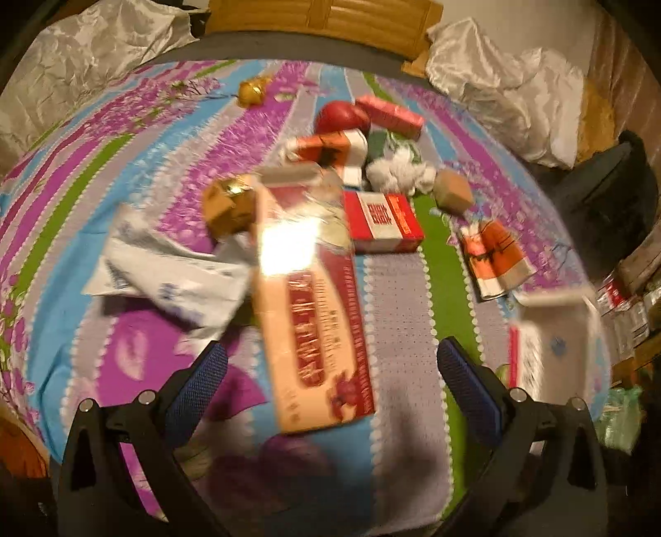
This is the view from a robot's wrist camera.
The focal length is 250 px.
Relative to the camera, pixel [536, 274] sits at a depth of 10.5in.
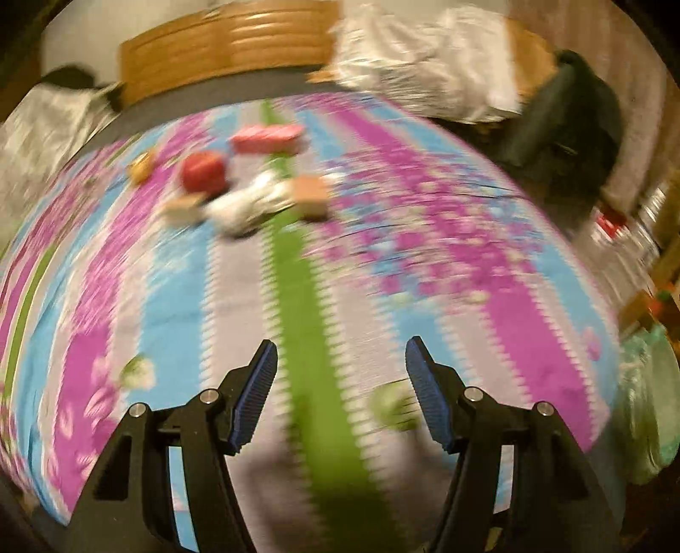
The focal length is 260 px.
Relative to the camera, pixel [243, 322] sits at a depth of 8.0in.
